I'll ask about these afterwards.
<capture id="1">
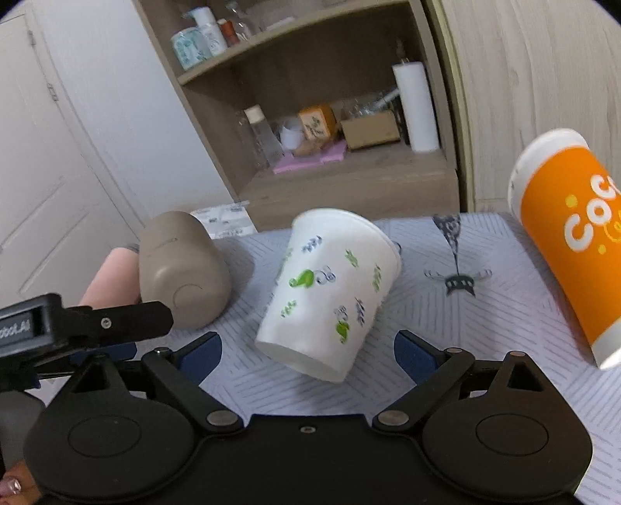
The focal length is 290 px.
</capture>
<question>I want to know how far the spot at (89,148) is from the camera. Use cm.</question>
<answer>Roughly 96.1cm.</answer>
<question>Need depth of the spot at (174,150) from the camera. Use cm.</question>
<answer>Roughly 98.1cm.</answer>
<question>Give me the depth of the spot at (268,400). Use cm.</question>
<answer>Roughly 16.5cm.</answer>
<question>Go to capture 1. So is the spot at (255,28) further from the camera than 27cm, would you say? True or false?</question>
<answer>True.</answer>
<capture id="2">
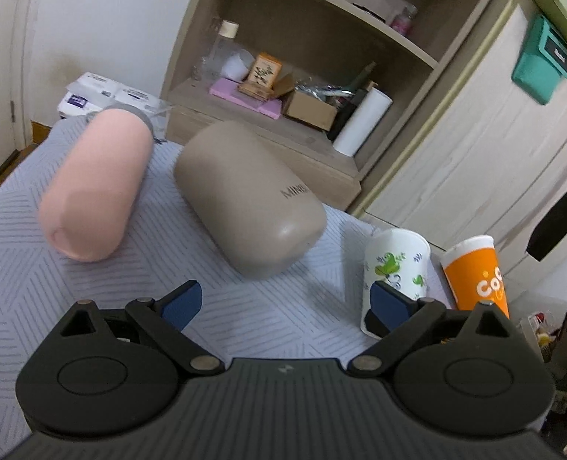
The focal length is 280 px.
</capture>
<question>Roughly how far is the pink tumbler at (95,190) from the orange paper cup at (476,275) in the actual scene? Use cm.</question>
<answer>Roughly 38.9cm.</answer>
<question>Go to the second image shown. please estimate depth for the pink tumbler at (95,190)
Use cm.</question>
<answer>Roughly 12.7cm.</answer>
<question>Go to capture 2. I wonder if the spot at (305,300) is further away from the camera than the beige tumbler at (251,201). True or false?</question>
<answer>True.</answer>
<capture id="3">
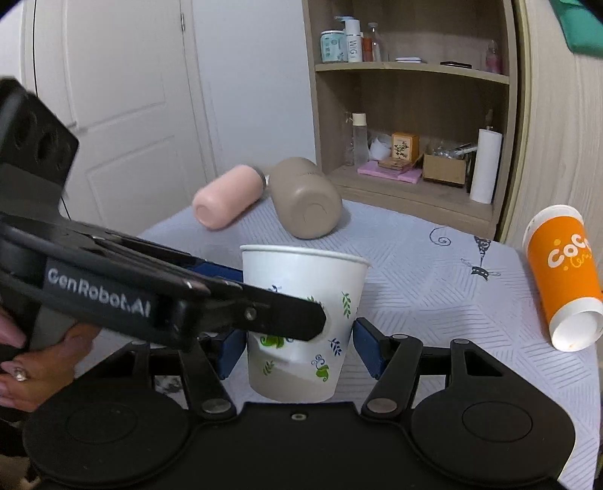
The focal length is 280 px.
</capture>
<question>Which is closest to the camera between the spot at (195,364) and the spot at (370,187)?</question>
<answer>The spot at (195,364).</answer>
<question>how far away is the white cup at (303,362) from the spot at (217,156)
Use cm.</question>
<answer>Roughly 151.2cm.</answer>
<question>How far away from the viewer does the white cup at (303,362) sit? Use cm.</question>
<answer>Roughly 11.5cm.</answer>
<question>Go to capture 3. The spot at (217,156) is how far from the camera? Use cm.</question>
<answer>Roughly 142.2cm.</answer>
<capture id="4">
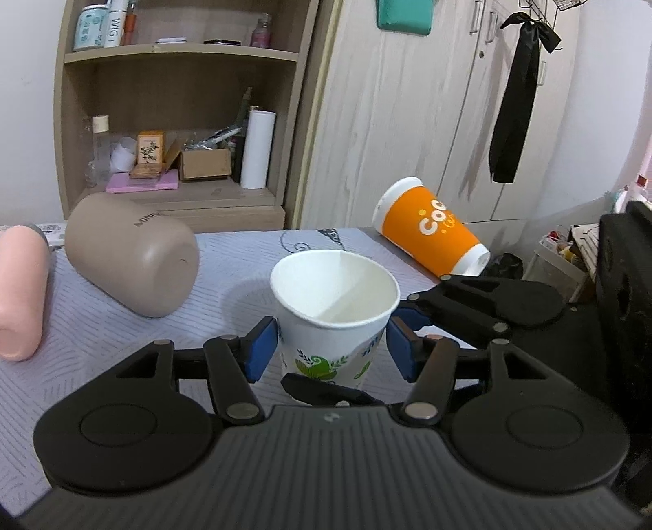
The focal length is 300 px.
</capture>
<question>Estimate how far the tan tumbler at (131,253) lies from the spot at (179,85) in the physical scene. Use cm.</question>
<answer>Roughly 69.1cm.</answer>
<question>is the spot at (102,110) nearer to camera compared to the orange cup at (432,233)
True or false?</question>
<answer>False.</answer>
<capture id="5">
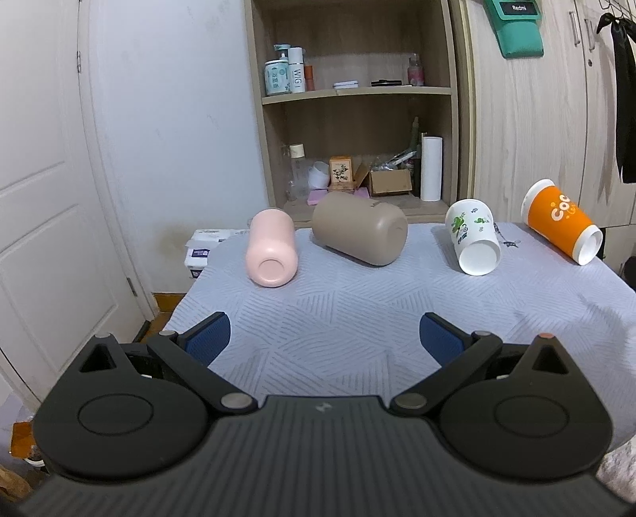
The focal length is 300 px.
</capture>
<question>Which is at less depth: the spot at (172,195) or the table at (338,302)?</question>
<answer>The table at (338,302).</answer>
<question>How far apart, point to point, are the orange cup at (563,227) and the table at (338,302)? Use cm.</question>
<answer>Roughly 33.7cm.</answer>
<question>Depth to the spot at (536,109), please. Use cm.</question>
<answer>Roughly 52.7cm.</answer>
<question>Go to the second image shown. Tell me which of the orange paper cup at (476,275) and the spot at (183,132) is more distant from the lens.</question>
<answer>The spot at (183,132).</answer>
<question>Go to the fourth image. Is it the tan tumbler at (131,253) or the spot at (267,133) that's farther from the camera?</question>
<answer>The spot at (267,133).</answer>
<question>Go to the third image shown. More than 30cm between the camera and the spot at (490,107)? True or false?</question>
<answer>True.</answer>
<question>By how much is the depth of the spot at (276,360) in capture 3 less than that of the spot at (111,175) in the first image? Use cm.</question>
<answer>97.6cm.</answer>
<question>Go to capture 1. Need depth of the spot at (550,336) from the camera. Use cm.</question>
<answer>Roughly 12.2cm.</answer>
